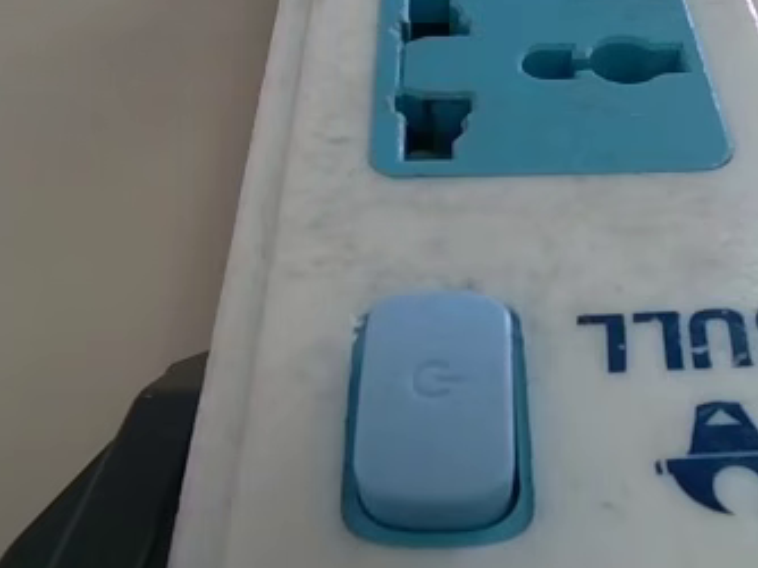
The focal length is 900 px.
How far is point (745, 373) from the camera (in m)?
0.065
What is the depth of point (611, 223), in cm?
7.4
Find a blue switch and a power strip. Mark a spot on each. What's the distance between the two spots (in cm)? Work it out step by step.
Blue switch: pixel (436, 466), depth ≈ 5.9 cm
Power strip: pixel (582, 487), depth ≈ 6.0 cm
Difference across the image ≈ 1.0 cm
Depth difference = 6.0 - 5.9 = 0.1 cm
Straight-line distance = sqrt(difference across the image^2 + depth difference^2) = sqrt(1.0^2 + 0.1^2) = 1.0 cm
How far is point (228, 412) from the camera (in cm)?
6.6
